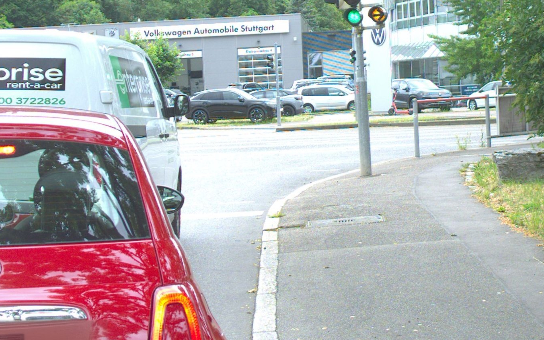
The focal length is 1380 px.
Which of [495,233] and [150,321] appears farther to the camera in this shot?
[495,233]

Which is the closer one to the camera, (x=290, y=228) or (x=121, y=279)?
(x=121, y=279)

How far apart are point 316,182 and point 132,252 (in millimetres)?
16145

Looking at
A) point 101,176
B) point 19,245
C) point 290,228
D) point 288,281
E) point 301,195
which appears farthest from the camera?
point 301,195

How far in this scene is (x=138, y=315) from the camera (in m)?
4.22

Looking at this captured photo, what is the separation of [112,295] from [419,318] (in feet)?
14.9

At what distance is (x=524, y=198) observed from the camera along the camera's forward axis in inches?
573

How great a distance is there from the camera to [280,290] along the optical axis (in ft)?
32.8

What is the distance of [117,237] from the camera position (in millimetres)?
4445

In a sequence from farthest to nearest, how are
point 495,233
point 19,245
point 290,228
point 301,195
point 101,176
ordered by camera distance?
point 301,195
point 290,228
point 495,233
point 19,245
point 101,176

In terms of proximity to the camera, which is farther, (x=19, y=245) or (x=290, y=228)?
(x=290, y=228)

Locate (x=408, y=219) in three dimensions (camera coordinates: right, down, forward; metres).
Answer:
(1.35, 0.48, 13.62)

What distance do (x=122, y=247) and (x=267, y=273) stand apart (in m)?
7.27

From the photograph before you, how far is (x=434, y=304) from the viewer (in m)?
9.07

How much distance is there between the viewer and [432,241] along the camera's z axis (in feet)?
39.6

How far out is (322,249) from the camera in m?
12.1

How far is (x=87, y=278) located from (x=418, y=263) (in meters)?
6.67

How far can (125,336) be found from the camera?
4.17 metres

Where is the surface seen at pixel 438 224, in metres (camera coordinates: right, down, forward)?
(1.58, 0.52, 13.16)

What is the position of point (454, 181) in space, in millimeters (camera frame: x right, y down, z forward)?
(2325, 145, 17533)

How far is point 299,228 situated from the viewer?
44.5ft

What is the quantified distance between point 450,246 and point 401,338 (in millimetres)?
3515

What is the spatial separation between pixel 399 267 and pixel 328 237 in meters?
2.23
